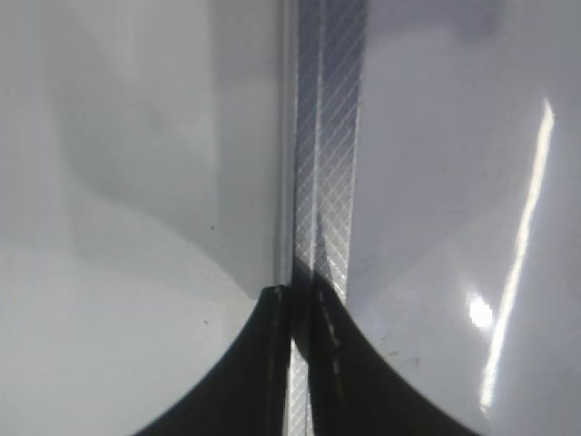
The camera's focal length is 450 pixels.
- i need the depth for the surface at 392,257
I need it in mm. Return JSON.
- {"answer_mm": 128}
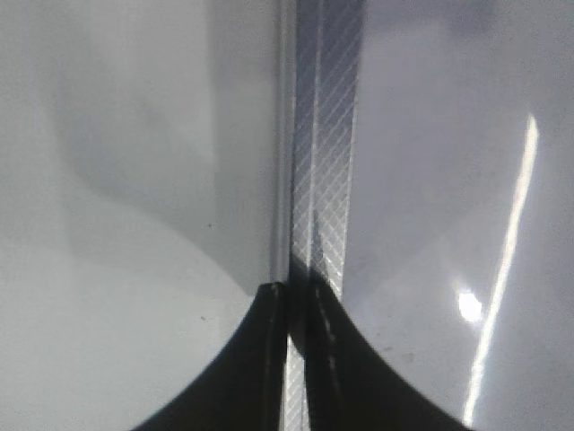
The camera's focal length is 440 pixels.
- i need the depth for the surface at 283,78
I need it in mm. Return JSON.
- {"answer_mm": 108}
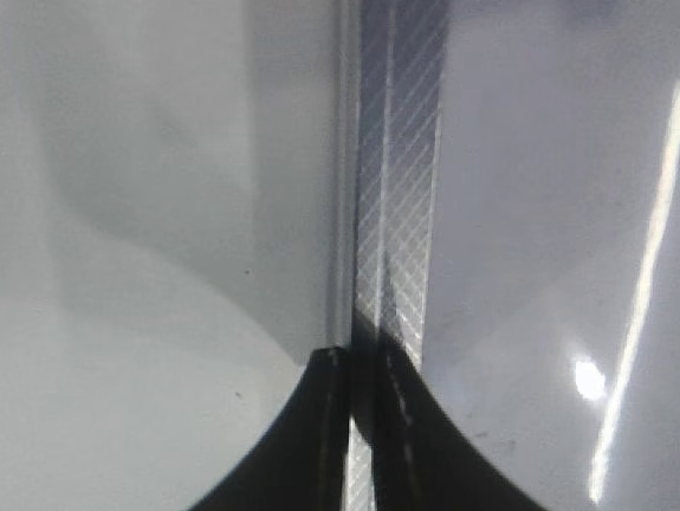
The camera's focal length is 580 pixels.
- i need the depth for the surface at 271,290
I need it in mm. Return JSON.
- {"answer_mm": 123}
